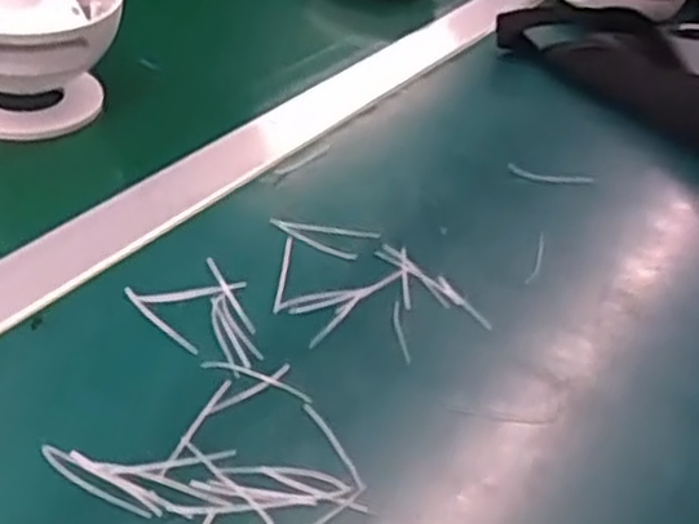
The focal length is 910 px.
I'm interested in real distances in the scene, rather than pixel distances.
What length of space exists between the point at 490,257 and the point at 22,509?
27.7 cm

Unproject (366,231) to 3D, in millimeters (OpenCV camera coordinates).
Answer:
(8, -17, 496)

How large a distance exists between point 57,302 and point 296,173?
0.166m

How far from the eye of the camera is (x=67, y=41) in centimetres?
49.3

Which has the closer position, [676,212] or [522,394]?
[522,394]

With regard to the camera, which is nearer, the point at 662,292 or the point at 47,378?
the point at 47,378

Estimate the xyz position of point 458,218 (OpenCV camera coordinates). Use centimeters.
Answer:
(6.2, -2.5, 52.8)

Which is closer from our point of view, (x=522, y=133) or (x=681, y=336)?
(x=681, y=336)

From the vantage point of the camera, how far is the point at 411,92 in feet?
2.057

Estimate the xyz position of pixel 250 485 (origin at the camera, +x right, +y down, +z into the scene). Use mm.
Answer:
(-39, 86, 354)

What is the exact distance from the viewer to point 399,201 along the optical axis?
525mm

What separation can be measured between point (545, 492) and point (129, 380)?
17.9 cm

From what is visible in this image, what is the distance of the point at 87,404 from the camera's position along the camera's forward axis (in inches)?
14.72

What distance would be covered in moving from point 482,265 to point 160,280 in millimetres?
173

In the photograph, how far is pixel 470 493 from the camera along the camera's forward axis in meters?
0.372

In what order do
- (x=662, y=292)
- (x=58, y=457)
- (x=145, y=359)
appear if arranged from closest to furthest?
(x=58, y=457) < (x=145, y=359) < (x=662, y=292)

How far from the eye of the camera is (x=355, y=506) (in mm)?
357

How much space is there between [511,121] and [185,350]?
12.12 inches

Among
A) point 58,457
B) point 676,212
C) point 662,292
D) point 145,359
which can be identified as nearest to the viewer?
point 58,457

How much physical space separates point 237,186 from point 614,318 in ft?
0.699

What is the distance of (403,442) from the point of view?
1.274ft

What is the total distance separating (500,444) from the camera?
393 millimetres

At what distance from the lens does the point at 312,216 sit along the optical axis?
0.497m
